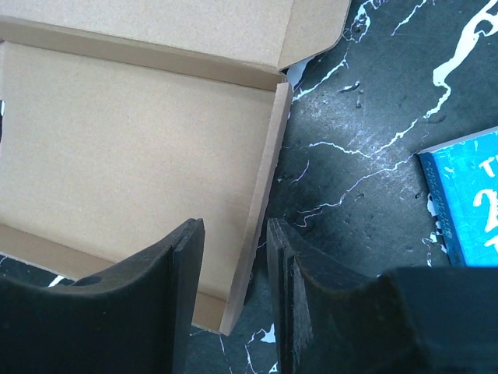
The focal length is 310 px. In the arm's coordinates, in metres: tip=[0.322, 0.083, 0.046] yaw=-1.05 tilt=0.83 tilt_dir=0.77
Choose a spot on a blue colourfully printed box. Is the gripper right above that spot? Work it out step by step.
Blue colourfully printed box: pixel (461, 167)
Spot straight below the gripper: (248, 214)
Gap right in the picture ≈ 0.101 m
Gap up in the picture ≈ 0.030 m
Picture right, in the arm's axes = (cos(yaw), sin(yaw)) = (cos(-1.05), sin(-1.05)) = (0.498, -0.867)
Picture up, in the arm's axes = (-sin(yaw), cos(yaw)) = (0.867, 0.498)
Move = gap right * picture right + gap up * picture up = 0.101 * (0.498, -0.867) + 0.030 * (0.867, 0.498) = (0.076, -0.073) m
Goal = tip + move = (0.322, 0.083) + (0.076, -0.073) = (0.398, 0.010) m
Distance to move = sqrt(0.076^2 + (-0.073)^2) = 0.105 m
Lined up (within 0.02 m)? 0.105 >= 0.02, so no
